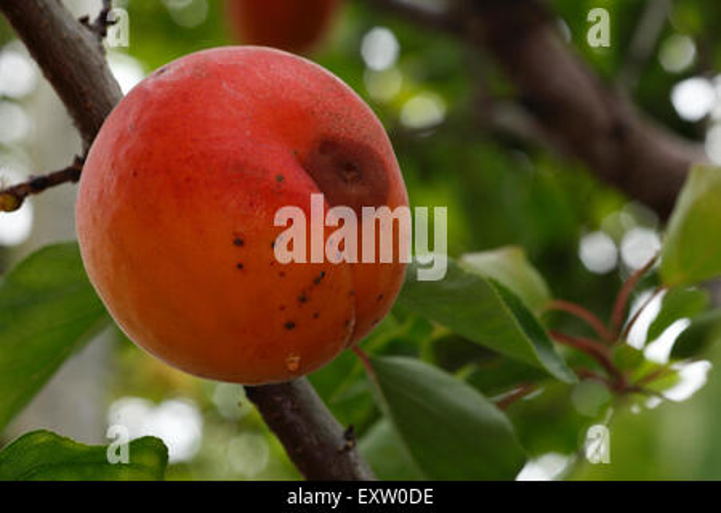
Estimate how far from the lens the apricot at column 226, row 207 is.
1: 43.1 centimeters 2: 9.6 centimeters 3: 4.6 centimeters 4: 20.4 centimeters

4

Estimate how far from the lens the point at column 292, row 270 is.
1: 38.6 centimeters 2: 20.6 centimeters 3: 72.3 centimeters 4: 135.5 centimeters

2

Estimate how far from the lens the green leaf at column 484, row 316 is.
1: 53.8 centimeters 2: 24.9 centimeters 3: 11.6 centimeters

2

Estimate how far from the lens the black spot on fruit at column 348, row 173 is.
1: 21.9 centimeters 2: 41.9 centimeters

1

